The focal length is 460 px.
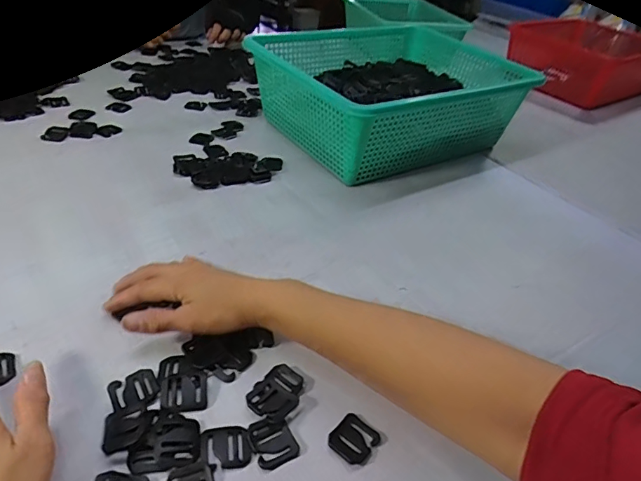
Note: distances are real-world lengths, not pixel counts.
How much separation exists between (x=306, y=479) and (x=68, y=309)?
10.28 inches

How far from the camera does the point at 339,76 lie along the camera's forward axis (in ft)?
2.516

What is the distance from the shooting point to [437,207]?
58.6cm

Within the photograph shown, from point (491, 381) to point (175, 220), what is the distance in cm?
38.6

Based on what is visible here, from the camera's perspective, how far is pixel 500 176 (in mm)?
680

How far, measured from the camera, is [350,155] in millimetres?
591

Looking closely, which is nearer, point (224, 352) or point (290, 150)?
point (224, 352)

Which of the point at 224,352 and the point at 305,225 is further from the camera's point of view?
the point at 305,225

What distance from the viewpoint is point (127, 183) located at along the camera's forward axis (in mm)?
579

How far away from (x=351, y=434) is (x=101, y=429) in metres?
0.180

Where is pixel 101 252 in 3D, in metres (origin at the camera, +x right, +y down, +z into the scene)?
(-0.228, 0.012, 0.477)

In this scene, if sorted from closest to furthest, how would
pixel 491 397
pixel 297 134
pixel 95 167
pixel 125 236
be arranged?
1. pixel 491 397
2. pixel 125 236
3. pixel 95 167
4. pixel 297 134

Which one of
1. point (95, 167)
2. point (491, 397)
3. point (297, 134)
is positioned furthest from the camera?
point (297, 134)

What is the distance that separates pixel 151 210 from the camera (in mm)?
540

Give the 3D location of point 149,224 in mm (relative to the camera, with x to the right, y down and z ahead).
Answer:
(-195, -19, 522)

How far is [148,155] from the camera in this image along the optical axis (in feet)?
2.088

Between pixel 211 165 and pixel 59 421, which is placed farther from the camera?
pixel 211 165

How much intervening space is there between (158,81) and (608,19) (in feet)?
3.568

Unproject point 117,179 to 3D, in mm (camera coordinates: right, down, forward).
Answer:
(-259, -78, 584)

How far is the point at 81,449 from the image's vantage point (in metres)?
0.315

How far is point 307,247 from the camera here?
517 millimetres

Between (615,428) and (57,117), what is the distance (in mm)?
786

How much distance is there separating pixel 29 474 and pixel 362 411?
0.220 m
